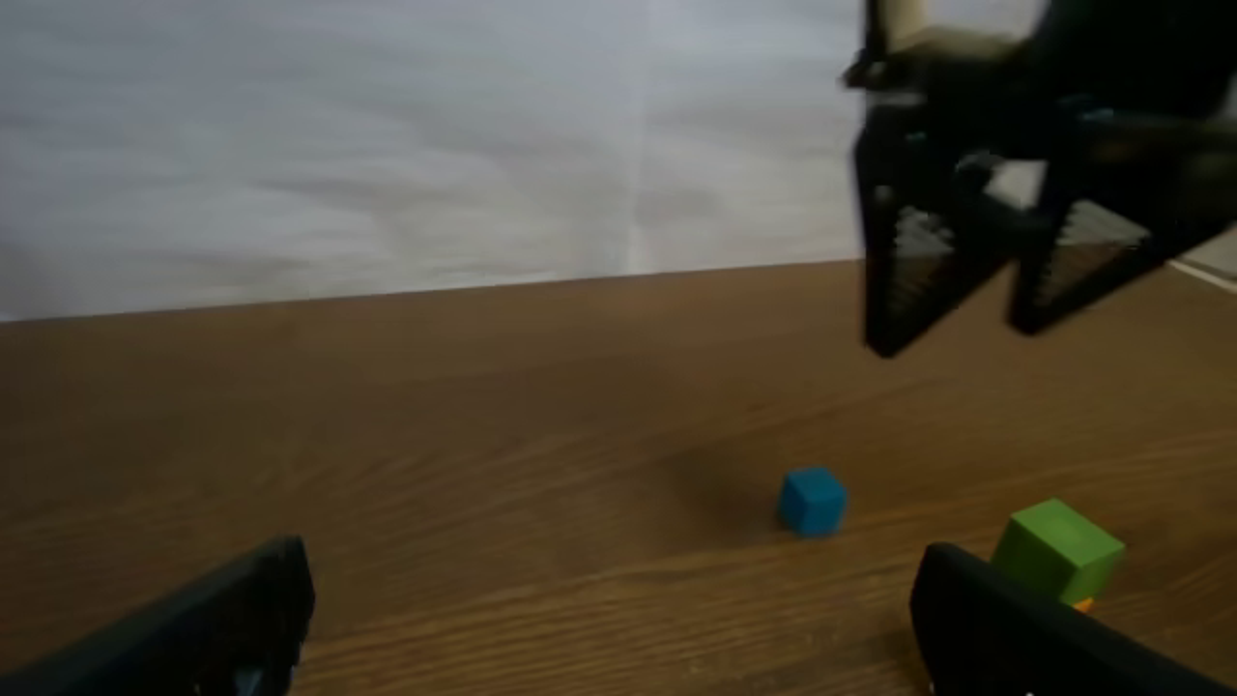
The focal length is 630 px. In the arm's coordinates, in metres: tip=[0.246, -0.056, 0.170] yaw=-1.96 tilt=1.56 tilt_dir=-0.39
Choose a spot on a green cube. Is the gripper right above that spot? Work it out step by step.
Green cube: pixel (1058, 553)
Where the gripper would land: below the image
Offset right in the image ≈ 0.170 m
Offset up in the image ≈ 0.115 m
Image right, in the arm's axes = (cos(yaw), sin(yaw)) = (cos(-1.96), sin(-1.96)) = (-0.379, -0.925)
Image up, in the arm's axes = (-sin(yaw), cos(yaw)) = (0.925, -0.379)
Move = offset right × image right + offset up × image up = 0.170 × (-0.379, -0.925) + 0.115 × (0.925, -0.379) = (0.042, -0.201) m
New position = tip + move = (0.246, -0.056) + (0.042, -0.201) = (0.288, -0.257) m
Length of the move = √(0.042² + (-0.201)²) = 0.205 m
Lined up (within 0.02 m)? 0.205 ≥ 0.02, so no
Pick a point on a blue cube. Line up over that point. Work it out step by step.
Blue cube: pixel (814, 493)
Where the gripper would land: below the image
Offset right in the image ≈ 0.114 m
Offset up in the image ≈ 0.217 m
Image right, in the arm's axes = (cos(yaw), sin(yaw)) = (cos(-1.96), sin(-1.96)) = (-0.379, -0.925)
Image up, in the arm's axes = (-sin(yaw), cos(yaw)) = (0.925, -0.379)
Move = offset right × image right + offset up × image up = 0.114 × (-0.379, -0.925) + 0.217 × (0.925, -0.379) = (0.158, -0.188) m
New position = tip + move = (0.246, -0.056) + (0.158, -0.188) = (0.404, -0.244) m
Length of the move = √(0.158² + (-0.188)²) = 0.246 m
Lined up before moving (within 0.02 m)? 0.246 ≥ 0.02, so no
